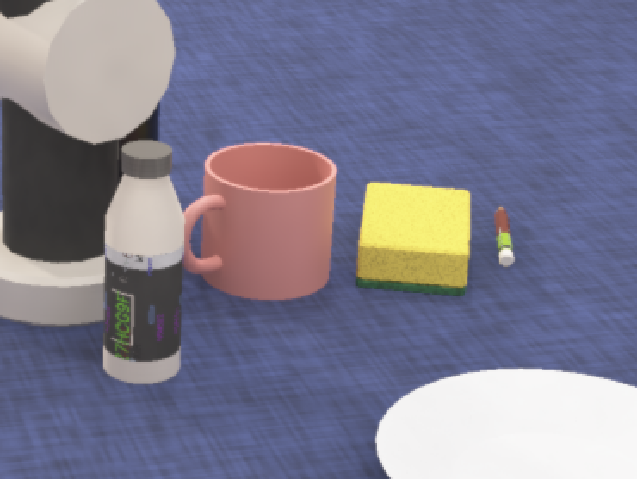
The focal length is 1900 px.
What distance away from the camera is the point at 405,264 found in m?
1.296

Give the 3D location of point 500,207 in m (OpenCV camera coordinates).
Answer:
(0.135, -0.024, 1.434)

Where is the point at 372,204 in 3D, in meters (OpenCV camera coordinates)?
(0.038, -0.025, 1.358)

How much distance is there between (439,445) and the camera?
1097mm

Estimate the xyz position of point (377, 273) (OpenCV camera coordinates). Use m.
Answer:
(0.040, 0.023, 1.300)

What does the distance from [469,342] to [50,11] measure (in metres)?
0.343

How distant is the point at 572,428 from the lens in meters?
1.131

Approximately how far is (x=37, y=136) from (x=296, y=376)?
22.3cm

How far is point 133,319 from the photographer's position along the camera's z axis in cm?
114.3

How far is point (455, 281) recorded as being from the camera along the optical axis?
51.11 inches

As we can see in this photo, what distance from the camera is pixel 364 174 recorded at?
4.917ft

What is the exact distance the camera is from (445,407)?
1124mm

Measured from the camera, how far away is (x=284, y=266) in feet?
4.174

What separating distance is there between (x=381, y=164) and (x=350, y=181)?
1.87 inches

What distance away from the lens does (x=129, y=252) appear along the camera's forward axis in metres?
1.126
